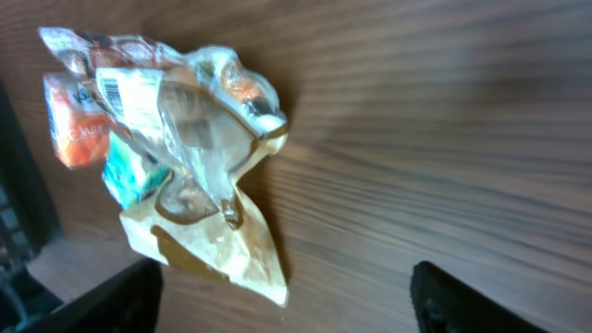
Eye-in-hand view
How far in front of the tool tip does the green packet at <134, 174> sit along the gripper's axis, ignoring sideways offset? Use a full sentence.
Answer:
Along the tool axis, the green packet at <134, 174> sits beyond the tool tip by 5.8 in.
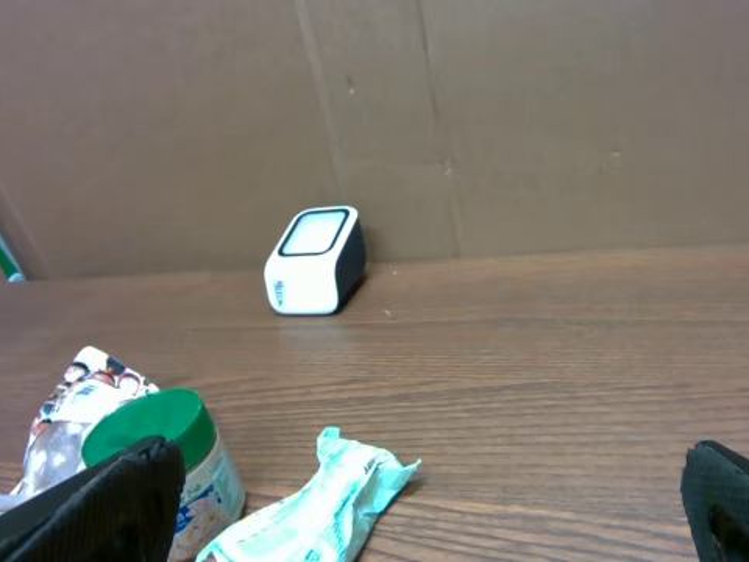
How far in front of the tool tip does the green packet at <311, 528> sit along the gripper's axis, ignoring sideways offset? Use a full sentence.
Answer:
Along the tool axis, the green packet at <311, 528> sits beyond the tool tip by 4.8 in.
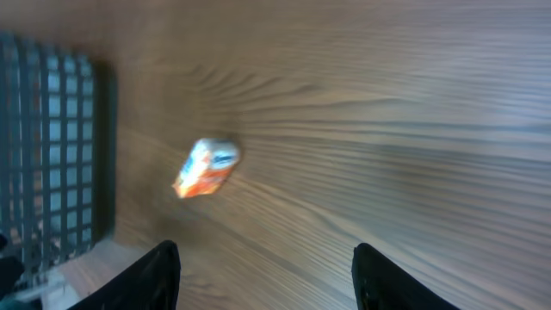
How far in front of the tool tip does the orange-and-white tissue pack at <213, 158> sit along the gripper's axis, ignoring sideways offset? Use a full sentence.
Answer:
Along the tool axis, the orange-and-white tissue pack at <213, 158> sits beyond the tool tip by 8.0 in.
